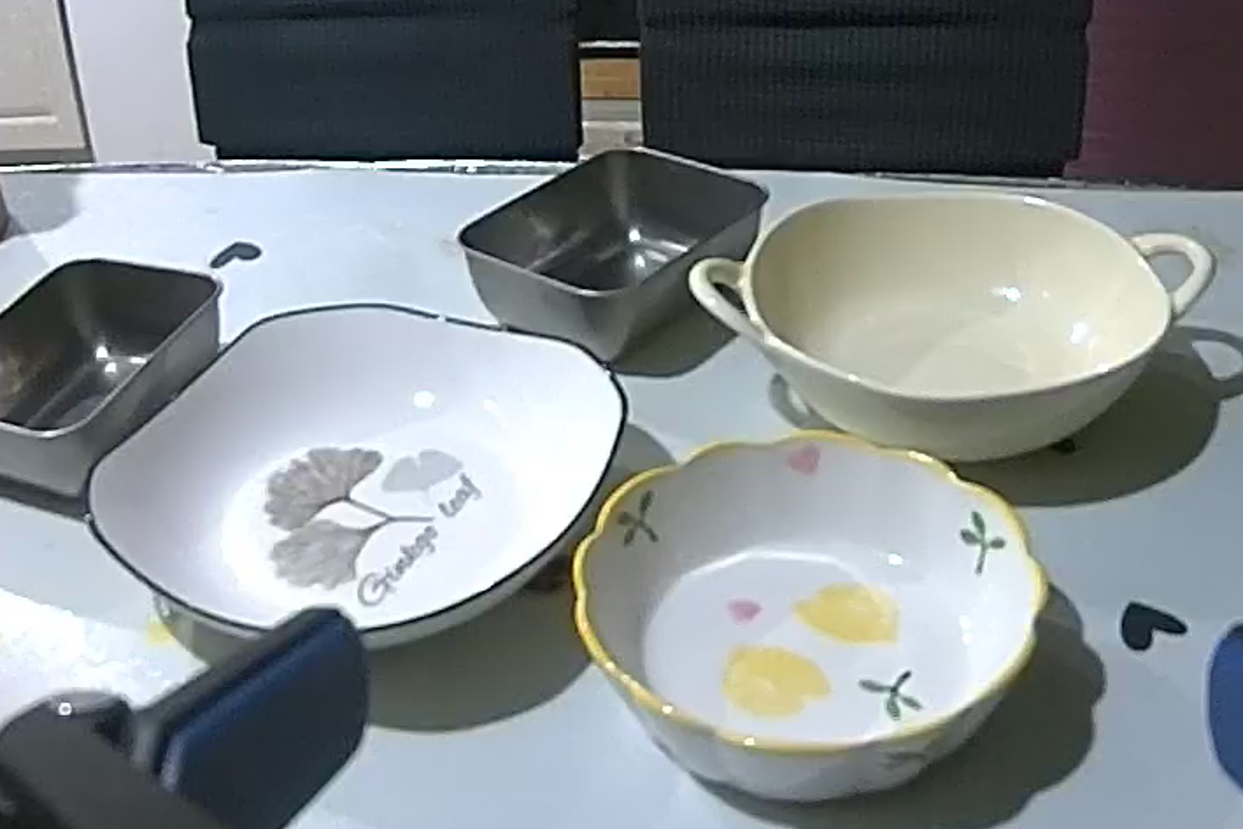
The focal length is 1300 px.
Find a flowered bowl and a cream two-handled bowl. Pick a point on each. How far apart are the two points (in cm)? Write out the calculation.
Flowered bowl: at (816, 612), depth ≈ 42.3 cm
Cream two-handled bowl: at (963, 319), depth ≈ 58.5 cm
Gap in the image plane ≈ 11.9 cm
Depth gap = 58.5 - 42.3 = 16.2 cm
Straight-line distance = √(gap in the image plane² + depth gap²) = √(11.9² + 16.2²) = 20.1 cm
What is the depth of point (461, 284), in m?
0.620
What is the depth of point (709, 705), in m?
0.386
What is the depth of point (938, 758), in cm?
37.5
